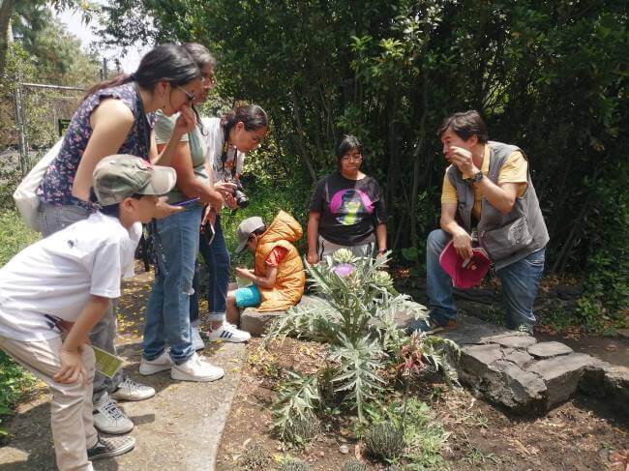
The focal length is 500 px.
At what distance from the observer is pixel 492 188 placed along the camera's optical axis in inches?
121

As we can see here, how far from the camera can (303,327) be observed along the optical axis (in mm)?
3100

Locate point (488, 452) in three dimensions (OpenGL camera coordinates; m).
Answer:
(0.91, -1.13, -2.61)

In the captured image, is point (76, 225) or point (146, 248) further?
point (146, 248)

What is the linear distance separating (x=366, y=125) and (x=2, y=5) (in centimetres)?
894

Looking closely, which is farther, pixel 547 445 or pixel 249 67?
pixel 249 67

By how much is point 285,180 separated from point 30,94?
6264 mm

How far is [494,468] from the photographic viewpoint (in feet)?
8.16

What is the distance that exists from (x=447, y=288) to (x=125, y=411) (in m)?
2.21

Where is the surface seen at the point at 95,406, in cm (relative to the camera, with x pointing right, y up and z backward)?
(-107, -83, -243)

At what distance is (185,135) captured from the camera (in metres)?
2.69

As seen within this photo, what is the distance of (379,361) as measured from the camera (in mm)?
3164

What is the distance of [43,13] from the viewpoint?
28047 mm

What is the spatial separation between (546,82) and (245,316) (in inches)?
111

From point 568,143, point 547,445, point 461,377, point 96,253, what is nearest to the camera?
point 96,253

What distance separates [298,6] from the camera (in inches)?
170

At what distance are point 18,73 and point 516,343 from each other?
9208 mm

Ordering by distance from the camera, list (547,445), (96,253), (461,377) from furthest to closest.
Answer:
(461,377) > (547,445) > (96,253)

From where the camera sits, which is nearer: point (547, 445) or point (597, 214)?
point (547, 445)

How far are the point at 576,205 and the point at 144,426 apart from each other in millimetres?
4111

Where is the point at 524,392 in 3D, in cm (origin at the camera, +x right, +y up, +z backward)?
(117, -88, -280)

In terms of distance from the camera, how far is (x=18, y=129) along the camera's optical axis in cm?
851

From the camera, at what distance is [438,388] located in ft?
10.2
